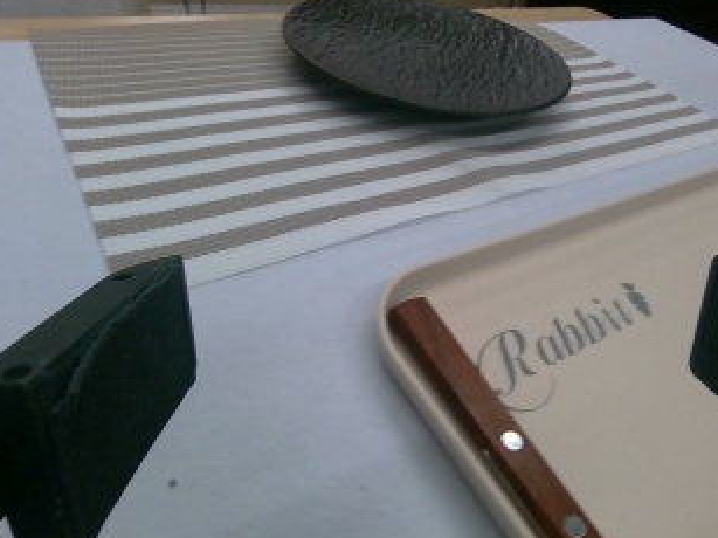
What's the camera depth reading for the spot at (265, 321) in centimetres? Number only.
19

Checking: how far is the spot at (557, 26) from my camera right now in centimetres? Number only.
52

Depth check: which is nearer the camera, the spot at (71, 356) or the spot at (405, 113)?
spot at (71, 356)

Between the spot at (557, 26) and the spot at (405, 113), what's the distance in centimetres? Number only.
31

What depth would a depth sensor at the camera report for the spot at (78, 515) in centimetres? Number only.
6

